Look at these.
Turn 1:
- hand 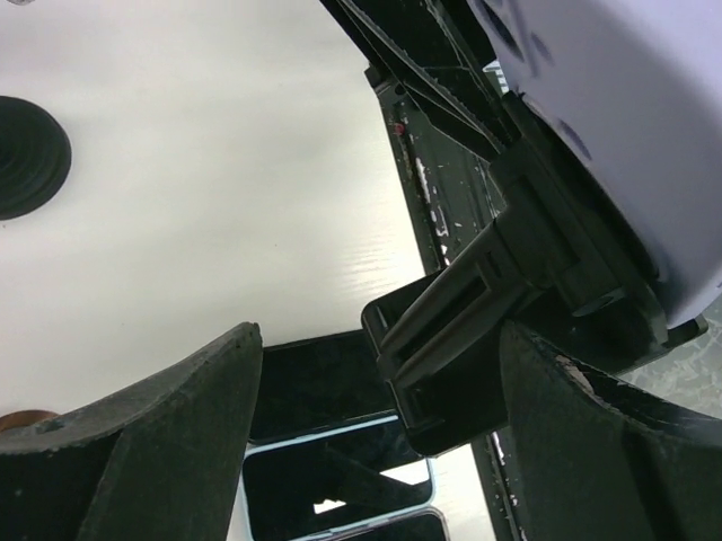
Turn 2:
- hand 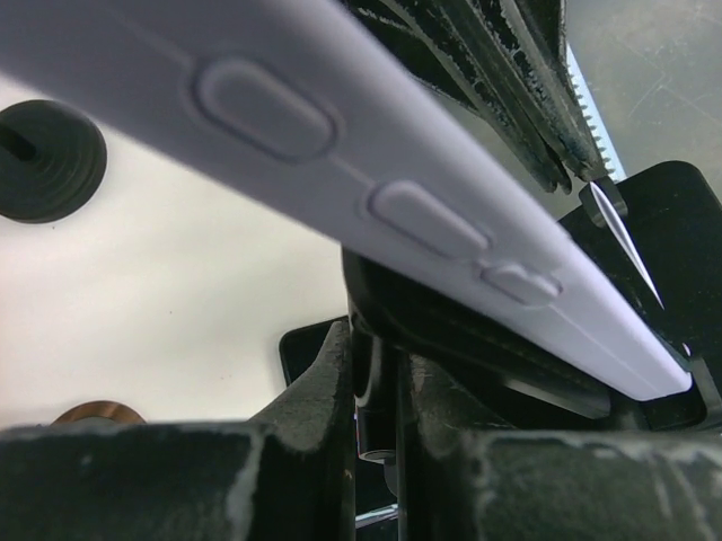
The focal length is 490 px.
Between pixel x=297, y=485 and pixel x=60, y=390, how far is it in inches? 17.5 in or so.
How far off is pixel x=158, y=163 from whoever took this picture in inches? Estimated at 17.4 in.
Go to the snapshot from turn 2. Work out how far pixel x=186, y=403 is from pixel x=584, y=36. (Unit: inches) It comes to 19.0 in.
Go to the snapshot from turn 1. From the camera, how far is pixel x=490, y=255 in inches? It's about 5.5 in away.
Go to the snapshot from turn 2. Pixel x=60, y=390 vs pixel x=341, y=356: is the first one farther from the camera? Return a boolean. True
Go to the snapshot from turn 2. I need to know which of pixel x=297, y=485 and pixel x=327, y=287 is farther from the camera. Probably pixel x=327, y=287.
